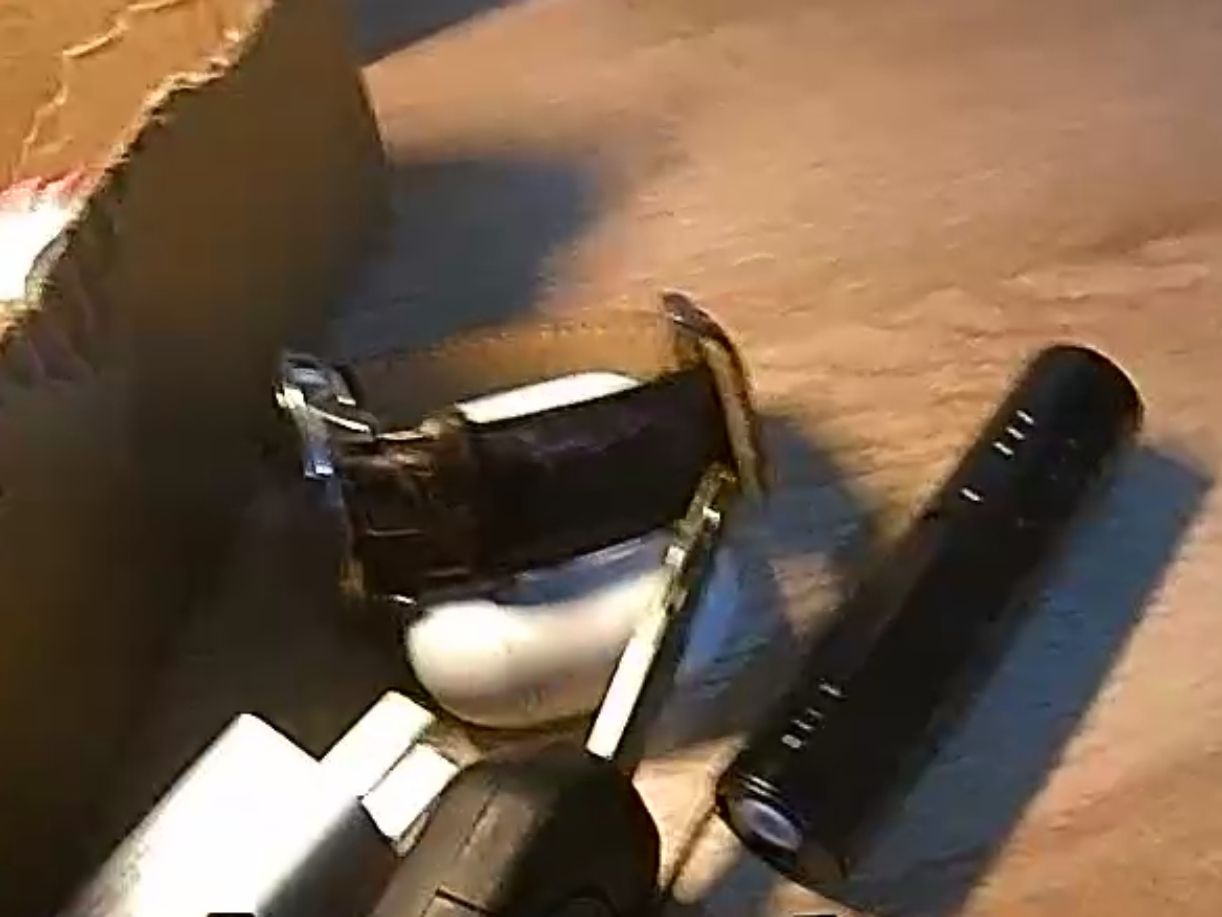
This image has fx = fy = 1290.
Rotate this image 180 degrees: would the wristwatch then appear lower than the black flashlight?
(A) yes (B) no
-> (A) yes
Left or right: which direction should I push the black flashlight to widen its gap from the photo's centre line?
(A) left (B) right
-> (B) right
To grab the black flashlight from the side while staying clear of the wristwatch, approach from its left or right side, camera's view?
(A) right (B) left
-> (A) right
